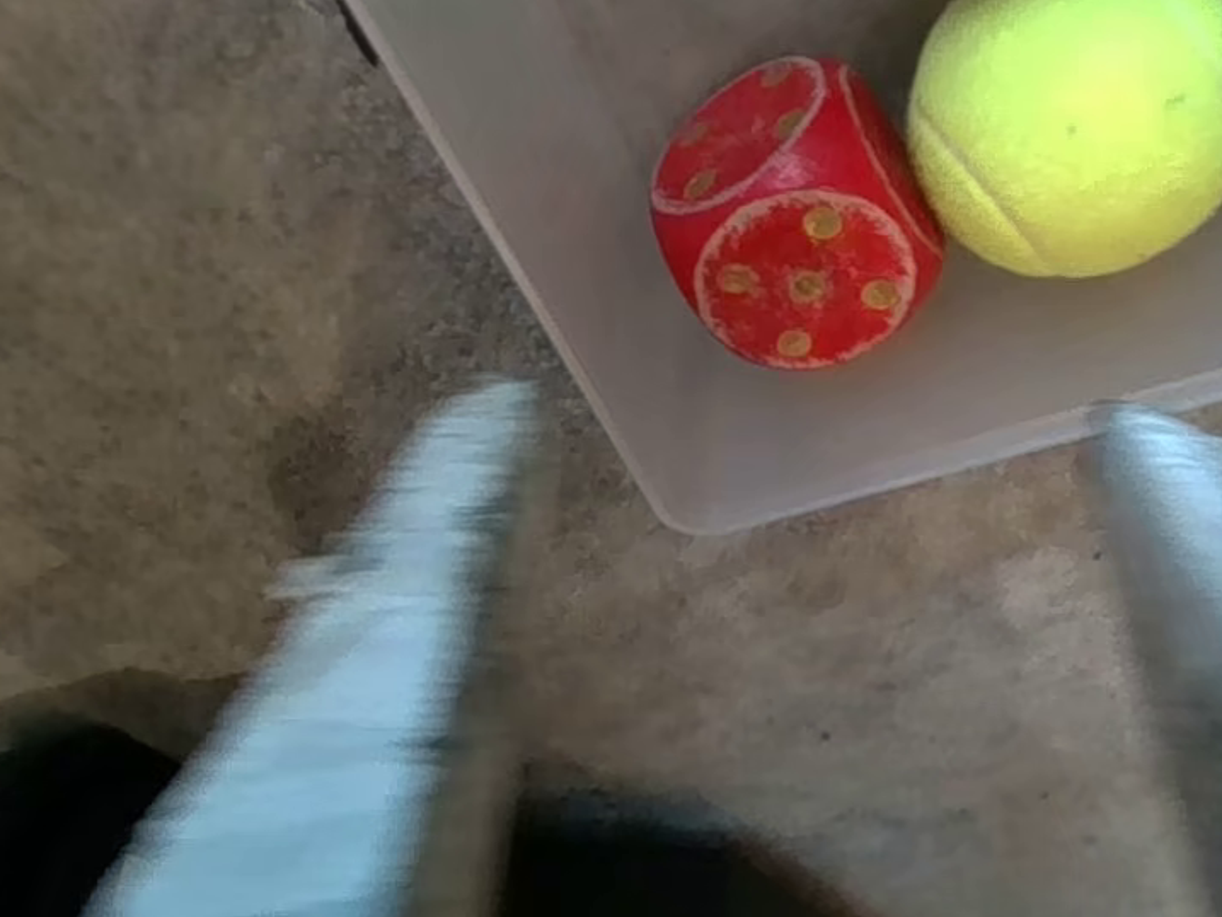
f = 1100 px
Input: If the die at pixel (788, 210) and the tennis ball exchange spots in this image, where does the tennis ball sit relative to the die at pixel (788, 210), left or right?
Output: left
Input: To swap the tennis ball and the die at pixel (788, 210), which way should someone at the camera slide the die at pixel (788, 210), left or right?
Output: right
